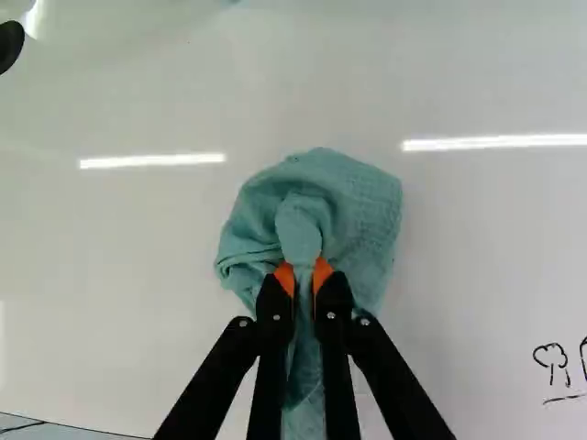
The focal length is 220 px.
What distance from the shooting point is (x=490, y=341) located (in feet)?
0.643

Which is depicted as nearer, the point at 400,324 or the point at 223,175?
the point at 400,324

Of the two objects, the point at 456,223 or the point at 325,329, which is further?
the point at 456,223

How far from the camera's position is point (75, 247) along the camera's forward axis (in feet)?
0.827

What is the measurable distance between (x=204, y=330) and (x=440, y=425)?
21.8cm

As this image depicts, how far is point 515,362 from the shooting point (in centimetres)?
19.2

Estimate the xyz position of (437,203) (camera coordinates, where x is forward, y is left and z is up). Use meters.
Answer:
(0.210, -0.131, 0.023)

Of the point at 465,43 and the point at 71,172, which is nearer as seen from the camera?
the point at 465,43

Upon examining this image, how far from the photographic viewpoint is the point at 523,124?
0.205 metres

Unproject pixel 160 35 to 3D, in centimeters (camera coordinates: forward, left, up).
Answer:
(25.7, 16.9, 23.2)

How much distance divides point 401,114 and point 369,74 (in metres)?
0.054

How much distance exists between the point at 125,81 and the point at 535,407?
0.552 meters

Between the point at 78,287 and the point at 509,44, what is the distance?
536 millimetres

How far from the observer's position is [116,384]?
23.5 cm

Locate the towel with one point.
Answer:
[362,206]

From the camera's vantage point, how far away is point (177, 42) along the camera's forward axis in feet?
0.833

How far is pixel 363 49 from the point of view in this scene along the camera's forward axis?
0.748 ft

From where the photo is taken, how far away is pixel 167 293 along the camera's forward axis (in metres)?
0.236
